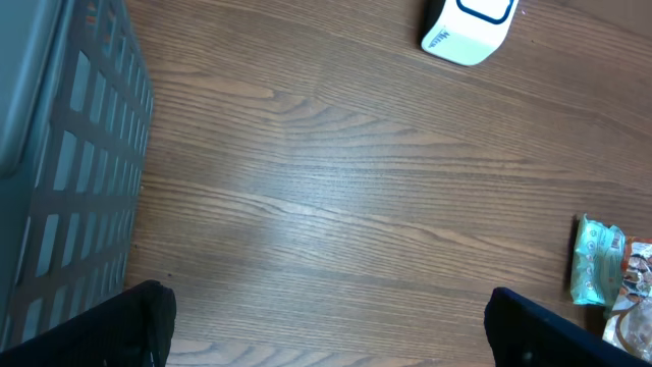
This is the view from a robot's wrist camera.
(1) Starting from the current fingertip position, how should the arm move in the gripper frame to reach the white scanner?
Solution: 6.3 in to the right, 2.8 in up, 13.9 in forward.
